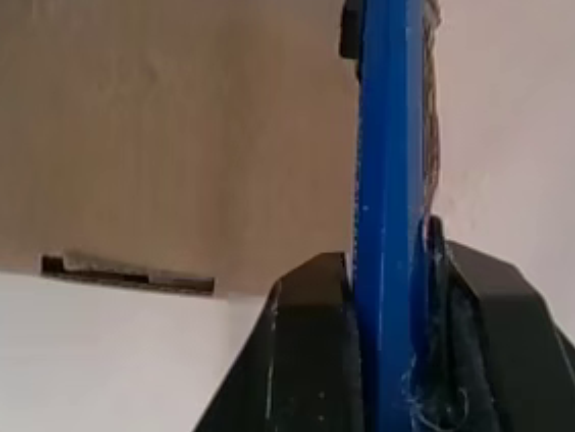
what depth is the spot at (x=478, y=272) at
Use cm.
Roughly 8.0 cm.
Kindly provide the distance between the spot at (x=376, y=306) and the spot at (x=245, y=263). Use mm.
Best guess: 71 mm.
